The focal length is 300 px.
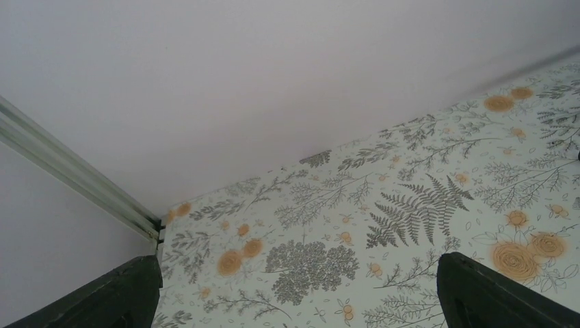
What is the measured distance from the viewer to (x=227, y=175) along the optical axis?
0.531 metres

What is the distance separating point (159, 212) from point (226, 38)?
0.366m

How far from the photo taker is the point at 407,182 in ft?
1.436

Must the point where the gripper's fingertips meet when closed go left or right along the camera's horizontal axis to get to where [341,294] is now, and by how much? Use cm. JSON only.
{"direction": "right", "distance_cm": 6.1}

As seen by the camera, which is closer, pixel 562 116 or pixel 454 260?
pixel 454 260

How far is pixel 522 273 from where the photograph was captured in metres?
0.321

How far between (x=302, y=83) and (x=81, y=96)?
0.293 m

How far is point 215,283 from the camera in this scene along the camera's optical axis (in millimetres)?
430

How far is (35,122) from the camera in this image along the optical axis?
0.391 meters

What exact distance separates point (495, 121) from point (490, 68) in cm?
8.6

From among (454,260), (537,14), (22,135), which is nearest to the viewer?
(454,260)

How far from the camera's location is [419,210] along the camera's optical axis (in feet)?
1.328

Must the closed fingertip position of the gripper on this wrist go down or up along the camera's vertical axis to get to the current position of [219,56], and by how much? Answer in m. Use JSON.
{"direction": "up", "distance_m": 0.171}

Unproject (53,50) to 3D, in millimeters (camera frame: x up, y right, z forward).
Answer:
(129, -273, 335)

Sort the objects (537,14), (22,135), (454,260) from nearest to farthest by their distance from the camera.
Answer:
(454,260)
(22,135)
(537,14)

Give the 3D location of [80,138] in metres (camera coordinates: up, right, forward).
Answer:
(0.036, -0.303, 0.421)

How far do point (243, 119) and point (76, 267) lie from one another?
309 millimetres

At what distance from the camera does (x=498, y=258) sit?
1.105 ft

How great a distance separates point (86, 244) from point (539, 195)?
0.617 metres

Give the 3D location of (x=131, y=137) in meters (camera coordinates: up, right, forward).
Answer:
(0.039, -0.236, 0.436)

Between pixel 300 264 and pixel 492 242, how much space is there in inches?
9.42

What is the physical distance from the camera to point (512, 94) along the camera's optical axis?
47.9 centimetres

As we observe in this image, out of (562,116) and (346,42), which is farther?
(562,116)

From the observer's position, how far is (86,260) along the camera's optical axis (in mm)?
418

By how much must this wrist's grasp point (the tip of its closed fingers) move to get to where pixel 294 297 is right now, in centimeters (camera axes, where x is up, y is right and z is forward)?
(-13.9, 0.2, 28.6)

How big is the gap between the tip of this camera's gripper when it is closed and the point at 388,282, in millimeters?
308

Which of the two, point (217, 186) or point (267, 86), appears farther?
point (217, 186)
